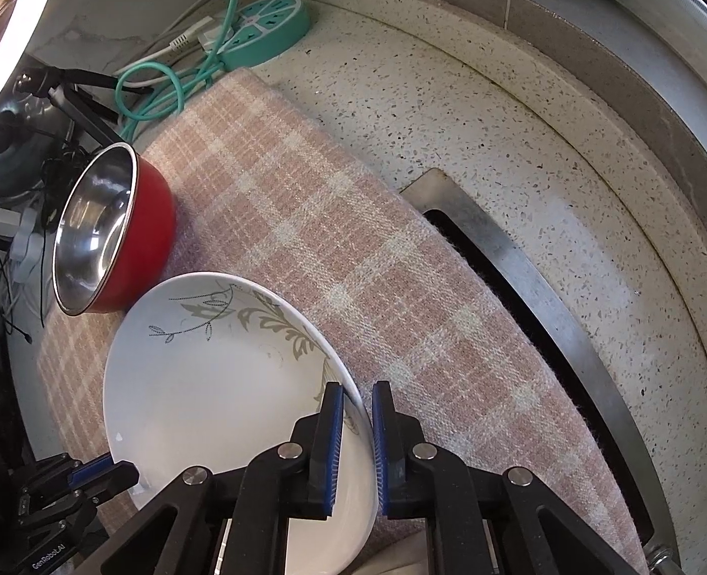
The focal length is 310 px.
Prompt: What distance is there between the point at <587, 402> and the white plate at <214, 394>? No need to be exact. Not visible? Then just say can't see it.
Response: Around 224 mm.

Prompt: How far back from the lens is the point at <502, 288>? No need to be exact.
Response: Approximately 162 mm.

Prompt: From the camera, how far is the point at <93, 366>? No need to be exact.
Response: The point at <93, 366> sits about 192 mm away.

